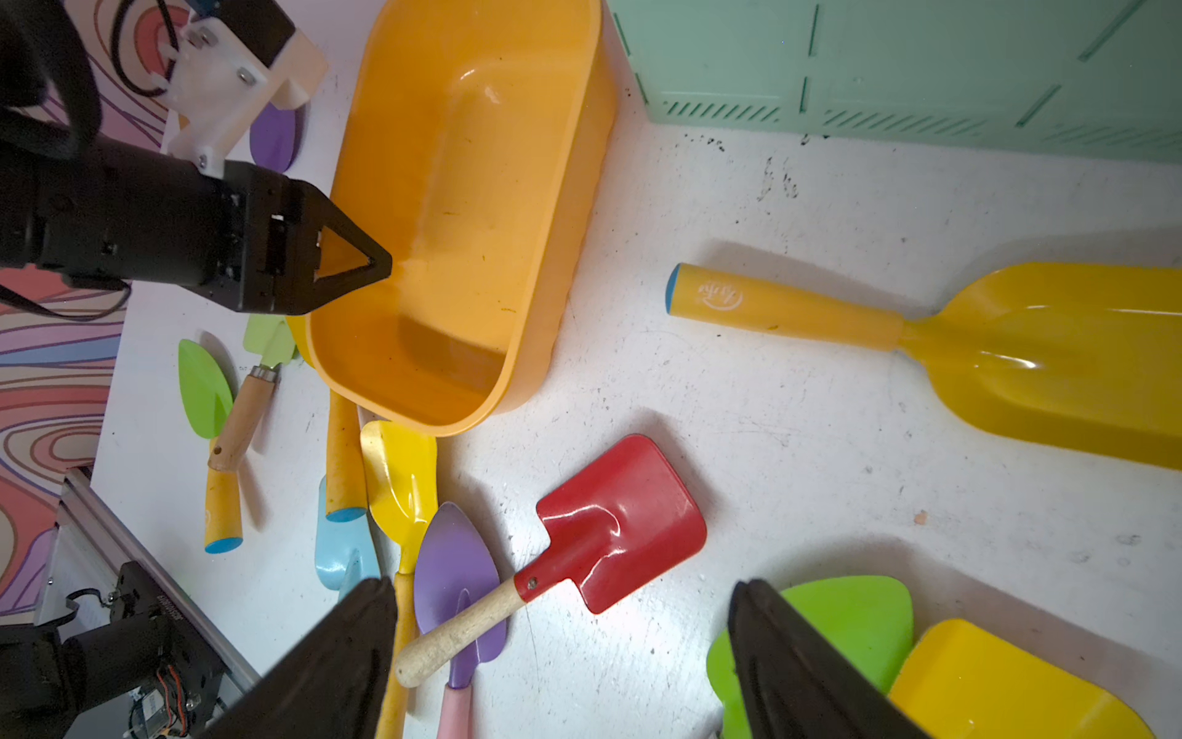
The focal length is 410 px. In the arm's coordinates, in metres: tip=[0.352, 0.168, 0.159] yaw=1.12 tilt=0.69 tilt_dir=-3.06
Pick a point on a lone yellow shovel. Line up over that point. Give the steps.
Lone yellow shovel: pixel (1036, 364)
Where the gripper would land: (674, 501)
Error right in the image ≈ 0.149 m
Error up in the image ≈ 0.062 m
Image right, in the arm's axes = (cos(yaw), sin(yaw)) = (cos(1.12), sin(1.12)) = (0.436, 0.900)
Image up, in the arm's axes = (-sin(yaw), cos(yaw)) = (-0.900, 0.436)
Move = error right × image right + error up × image up = 0.149 × (0.436, 0.900) + 0.062 × (-0.900, 0.436) = (0.009, 0.161) m
Goal = tip + move = (0.352, 0.168) + (0.009, 0.161) = (0.361, 0.329) m
Distance to move = √(0.009² + 0.161²) = 0.161 m
Lined up already (within 0.02 m)? 0.161 ≥ 0.02, so no
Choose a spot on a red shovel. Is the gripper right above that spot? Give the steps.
Red shovel: pixel (620, 519)
Where the gripper would land: (674, 501)
Error right in the image ≈ -0.031 m
Error up in the image ≈ -0.013 m
Image right, in the arm's axes = (cos(yaw), sin(yaw)) = (cos(1.12), sin(1.12)) = (0.436, 0.900)
Image up, in the arm's axes = (-sin(yaw), cos(yaw)) = (-0.900, 0.436)
Move = error right × image right + error up × image up = -0.031 × (0.436, 0.900) + (-0.013) × (-0.900, 0.436) = (-0.002, -0.034) m
Goal = tip + move = (0.352, 0.168) + (-0.002, -0.034) = (0.350, 0.134) m
Distance to move = √((-0.002)² + (-0.034)²) = 0.034 m
Lined up (within 0.02 m)? 0.034 ≥ 0.02, so no
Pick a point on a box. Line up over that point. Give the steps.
Box: pixel (576, 225)
Where the gripper would land: (674, 501)
Error right in the image ≈ -0.050 m
Error up in the image ≈ 0.144 m
Image right, in the arm's axes = (cos(yaw), sin(yaw)) = (cos(1.12), sin(1.12)) = (0.436, 0.900)
Image up, in the arm's axes = (-sin(yaw), cos(yaw)) = (-0.900, 0.436)
Move = error right × image right + error up × image up = -0.050 × (0.436, 0.900) + 0.144 × (-0.900, 0.436) = (-0.151, 0.018) m
Goal = tip + move = (0.352, 0.168) + (-0.151, 0.018) = (0.201, 0.186) m
Distance to move = √((-0.151)² + 0.018²) = 0.152 m
Lined up already (within 0.02 m)? 0.152 ≥ 0.02, so no
